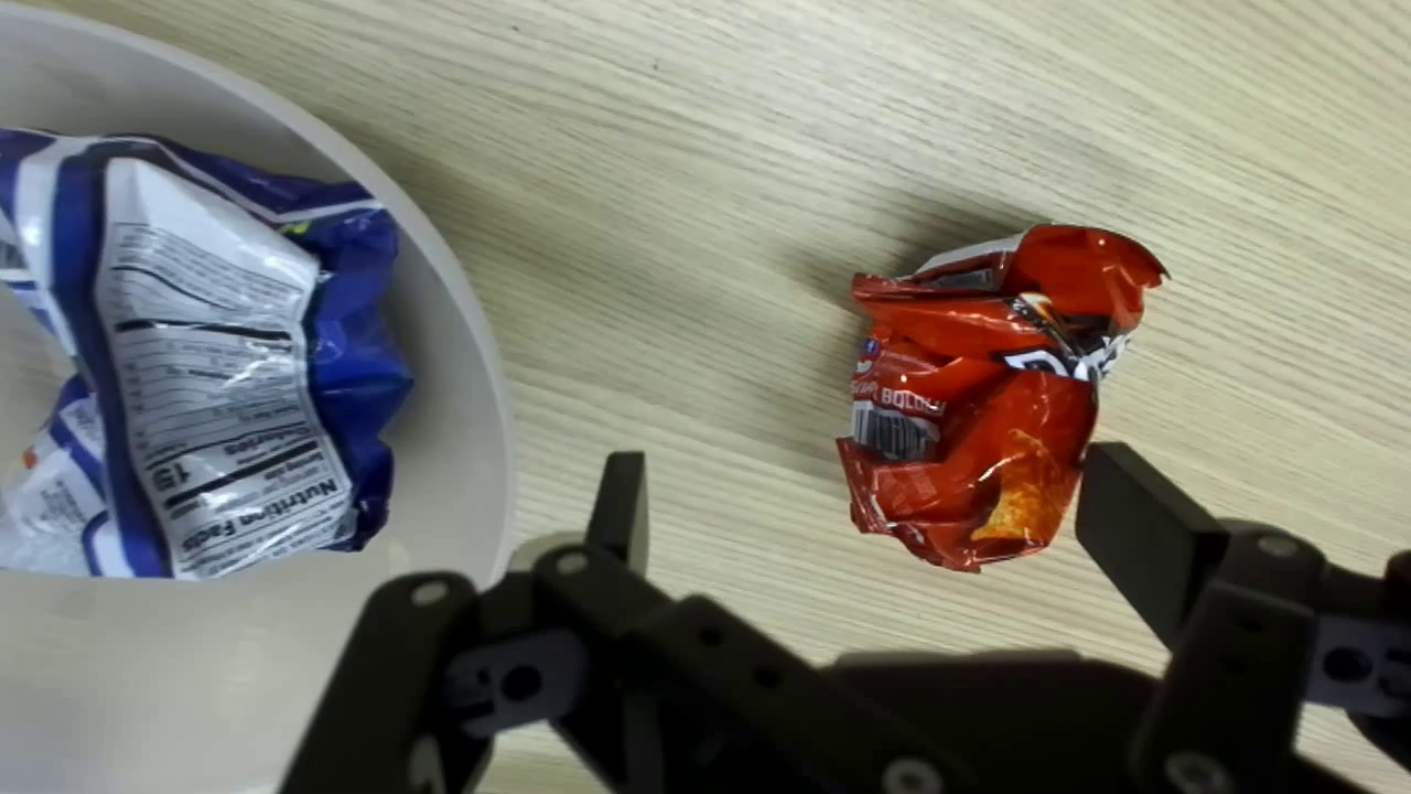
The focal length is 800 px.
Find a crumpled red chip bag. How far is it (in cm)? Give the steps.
Location: (982, 408)
Opposite edges: (898, 539), (1033, 226)
Size in pixels = √((1033 − 898)² + (539 − 226)²) = 341 px
True size ≈ 10.2 cm
Depth = focal length × true size / size in pixels = 800 × 10.2 / 341 = 23.9 cm
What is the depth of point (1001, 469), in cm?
25.9
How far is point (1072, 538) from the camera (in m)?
0.34
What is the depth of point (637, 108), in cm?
25.3
